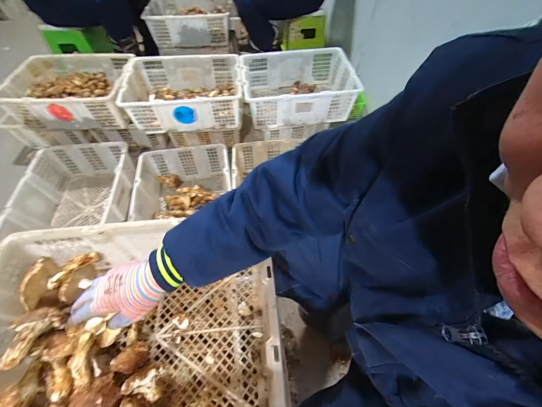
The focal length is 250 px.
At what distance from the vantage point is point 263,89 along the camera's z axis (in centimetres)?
122.0

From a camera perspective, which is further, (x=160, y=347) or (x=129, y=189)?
(x=129, y=189)

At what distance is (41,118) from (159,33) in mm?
758

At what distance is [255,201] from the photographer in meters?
0.353

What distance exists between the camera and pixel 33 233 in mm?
460

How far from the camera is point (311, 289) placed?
57.9 cm

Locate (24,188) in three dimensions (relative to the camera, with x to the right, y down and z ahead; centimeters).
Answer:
(-90.2, -5.4, 92.1)

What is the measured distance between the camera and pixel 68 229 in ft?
1.543

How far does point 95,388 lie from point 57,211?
90.3cm

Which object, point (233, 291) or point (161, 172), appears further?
point (161, 172)

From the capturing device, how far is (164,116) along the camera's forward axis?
100.9cm

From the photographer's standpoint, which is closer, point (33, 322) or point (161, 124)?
point (33, 322)

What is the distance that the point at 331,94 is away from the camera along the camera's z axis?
967 millimetres

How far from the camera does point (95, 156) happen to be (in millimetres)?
1078

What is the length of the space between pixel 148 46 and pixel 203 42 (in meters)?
0.521

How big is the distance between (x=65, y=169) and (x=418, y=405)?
1380 mm

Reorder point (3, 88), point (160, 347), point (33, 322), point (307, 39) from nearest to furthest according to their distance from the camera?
point (33, 322) → point (160, 347) → point (3, 88) → point (307, 39)

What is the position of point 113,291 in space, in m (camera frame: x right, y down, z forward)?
(-0.224, 0.125, 0.359)

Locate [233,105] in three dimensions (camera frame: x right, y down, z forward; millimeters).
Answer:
(-148, -389, 1003)

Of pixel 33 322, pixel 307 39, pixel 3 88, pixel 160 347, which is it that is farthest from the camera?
pixel 307 39

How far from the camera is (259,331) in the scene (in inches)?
20.45

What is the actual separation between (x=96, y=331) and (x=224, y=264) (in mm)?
282

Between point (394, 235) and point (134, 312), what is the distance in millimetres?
360
